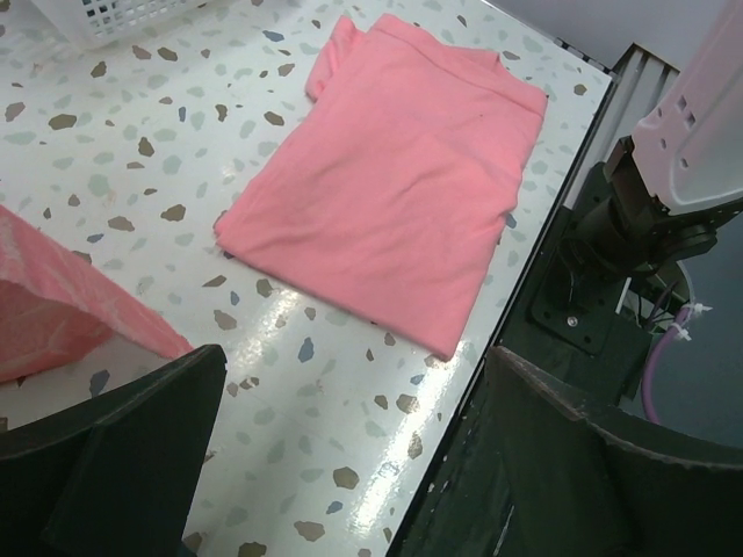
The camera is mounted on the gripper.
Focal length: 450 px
In reality, the plain pink cloth at x=395, y=197 is 8.0 inches wide.
The segment joining the plain pink cloth at x=395, y=197 and the speckled counter at x=151, y=151 has a length of 8.4 inches.
The distance between the lens and the plain pink cloth at x=395, y=197 is 15.7 inches.
